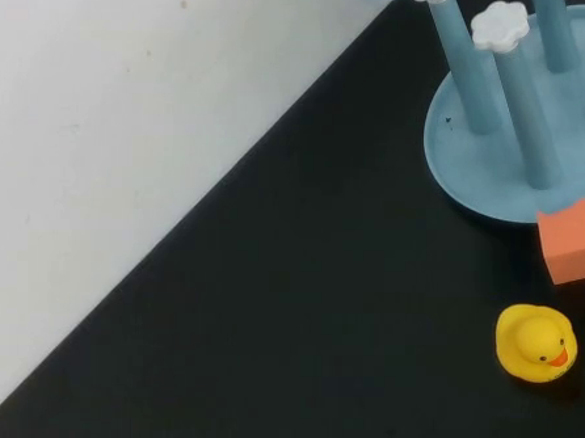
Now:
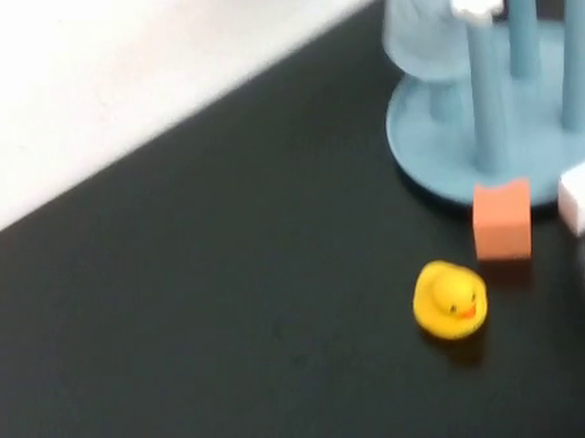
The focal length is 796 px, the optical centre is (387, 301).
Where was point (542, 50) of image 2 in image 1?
[577, 36]
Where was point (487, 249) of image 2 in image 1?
[562, 274]
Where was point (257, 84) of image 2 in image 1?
[285, 133]
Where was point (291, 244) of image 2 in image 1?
[357, 305]
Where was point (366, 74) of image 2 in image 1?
[393, 99]
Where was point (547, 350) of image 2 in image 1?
out of view
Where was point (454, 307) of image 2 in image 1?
[543, 357]
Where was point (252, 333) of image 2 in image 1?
[338, 411]
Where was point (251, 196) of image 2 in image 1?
[305, 258]
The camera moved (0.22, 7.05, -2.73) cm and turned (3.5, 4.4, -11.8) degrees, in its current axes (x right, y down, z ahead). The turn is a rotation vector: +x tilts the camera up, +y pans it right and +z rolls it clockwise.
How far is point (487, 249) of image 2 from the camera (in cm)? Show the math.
Match in image 1: (562, 274)
Lens distortion: small
Without the rotation = (562, 274) rotated by (-3.5, -4.4, 11.8) degrees = (496, 352)
Shift in y = 352 − 249 = 103 px
Pixels from centre = 352 − 301 = 51 px
Depth = (focal length × move down − pixels from centre × move ahead) ÷ shift = (796 × 7.05 − 51 × (-2.73)) ÷ 103 = (5611.8 − (-139.23)) ÷ 103 = 5751.03 ÷ 103 = 55.8 cm
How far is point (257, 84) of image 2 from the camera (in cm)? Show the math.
Match in image 1: (285, 133)
Lens distortion: small
Without the rotation = (285, 133) rotated by (-3.5, -4.4, 11.8) degrees = (256, 158)
Shift in y = 158 − 84 = 74 px
Pixels from centre = 158 − 301 = -143 px
Depth = (focal length × move down − pixels from centre × move ahead) ÷ shift = (796 × 7.05 − (-143) × (-2.73)) ÷ 74 = (5611.8 − 390.39) ÷ 74 = 5221.41 ÷ 74 = 70.6 cm
